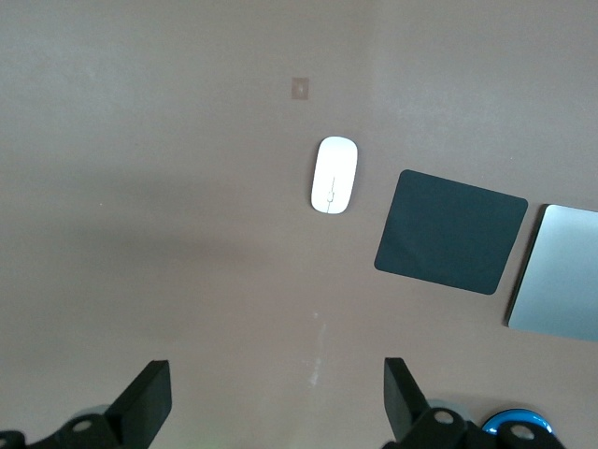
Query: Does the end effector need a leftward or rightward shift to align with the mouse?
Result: right
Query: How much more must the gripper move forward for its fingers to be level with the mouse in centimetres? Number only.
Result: 38.2
